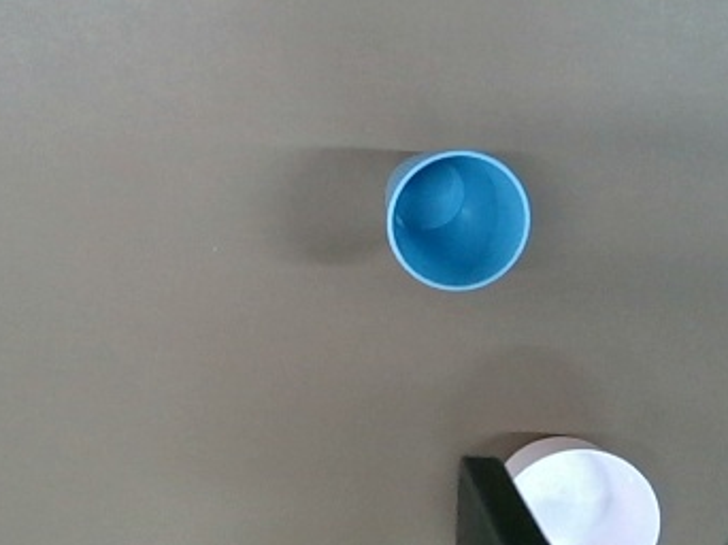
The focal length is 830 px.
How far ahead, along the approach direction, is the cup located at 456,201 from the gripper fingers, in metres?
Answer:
0.415 metres
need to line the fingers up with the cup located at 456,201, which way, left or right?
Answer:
right
